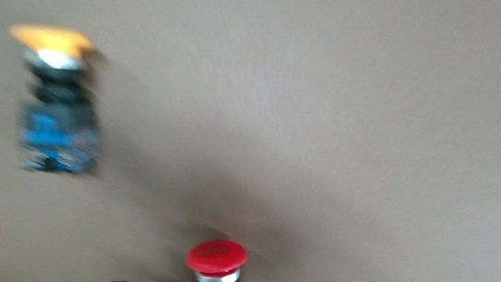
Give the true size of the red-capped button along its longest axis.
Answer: roughly 3.8 centimetres
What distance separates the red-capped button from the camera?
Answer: roughly 22.4 centimetres
